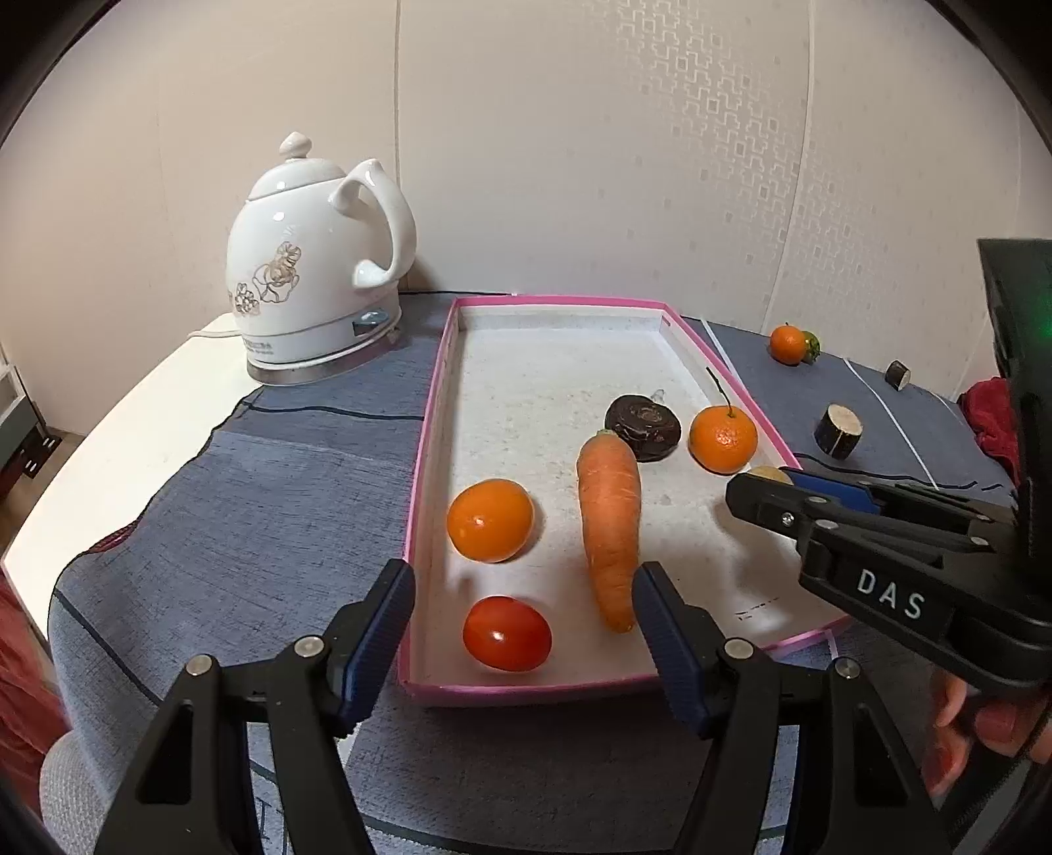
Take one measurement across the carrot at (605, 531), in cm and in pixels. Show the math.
Real size ≈ 2.3 cm
Edges: (582, 533), (638, 529)
Apparent size = √((638 - 582)² + (533 - 529)²) = 56 px
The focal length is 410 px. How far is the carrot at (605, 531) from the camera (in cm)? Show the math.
Depth = focal length · real size / apparent size = 410 · 2.3 / 56 = 16.8 cm
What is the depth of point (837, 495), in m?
0.130
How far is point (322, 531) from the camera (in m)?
0.175
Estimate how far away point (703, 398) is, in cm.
26.6
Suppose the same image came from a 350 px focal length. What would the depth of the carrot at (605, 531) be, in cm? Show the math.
Depth = focal length · real size / apparent size = 350 · 2.3 / 56 = 14.4 cm
